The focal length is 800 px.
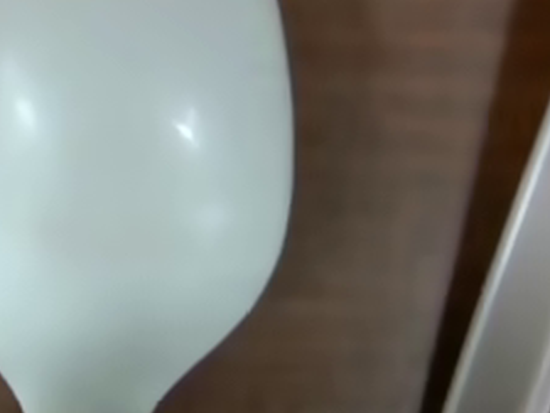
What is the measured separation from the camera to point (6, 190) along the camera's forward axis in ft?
0.211

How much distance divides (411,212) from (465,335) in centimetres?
1.7

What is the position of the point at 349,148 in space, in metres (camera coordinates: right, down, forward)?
(0.007, -0.006, 0.082)

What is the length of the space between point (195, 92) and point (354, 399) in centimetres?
4.5

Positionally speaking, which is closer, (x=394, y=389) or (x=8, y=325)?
(x=8, y=325)

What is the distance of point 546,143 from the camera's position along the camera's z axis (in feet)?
0.281

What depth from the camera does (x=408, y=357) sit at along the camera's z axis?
93mm

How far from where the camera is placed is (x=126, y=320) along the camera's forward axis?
2.83 inches

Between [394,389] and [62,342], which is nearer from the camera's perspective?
[62,342]

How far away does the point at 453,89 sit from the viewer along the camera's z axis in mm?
82

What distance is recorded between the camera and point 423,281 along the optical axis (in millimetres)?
90

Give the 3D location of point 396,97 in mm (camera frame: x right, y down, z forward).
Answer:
(11, -10, 81)

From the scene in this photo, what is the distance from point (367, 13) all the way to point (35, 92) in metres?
0.032

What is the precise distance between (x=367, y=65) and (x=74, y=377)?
0.041 m

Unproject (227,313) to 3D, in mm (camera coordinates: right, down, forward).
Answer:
(-5, 10, 76)

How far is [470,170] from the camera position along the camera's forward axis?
0.281 ft

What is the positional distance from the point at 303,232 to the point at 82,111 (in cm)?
3.0

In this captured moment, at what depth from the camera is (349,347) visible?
92 millimetres

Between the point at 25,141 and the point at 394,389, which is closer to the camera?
the point at 25,141

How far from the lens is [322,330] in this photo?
0.296ft

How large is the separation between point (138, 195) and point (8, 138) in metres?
0.012
